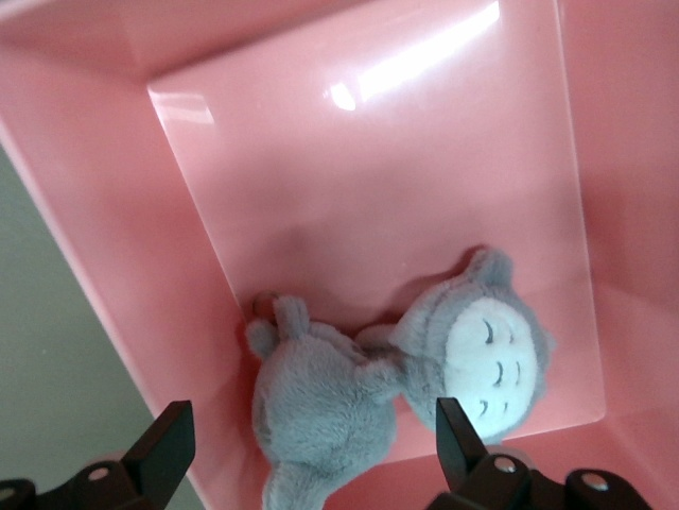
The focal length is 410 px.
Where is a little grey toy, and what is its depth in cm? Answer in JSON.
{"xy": [468, 342], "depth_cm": 20.7}
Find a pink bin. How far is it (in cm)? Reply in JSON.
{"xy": [213, 153], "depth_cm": 23.6}
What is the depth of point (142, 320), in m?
0.19
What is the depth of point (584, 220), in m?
0.23
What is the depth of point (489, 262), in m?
0.23
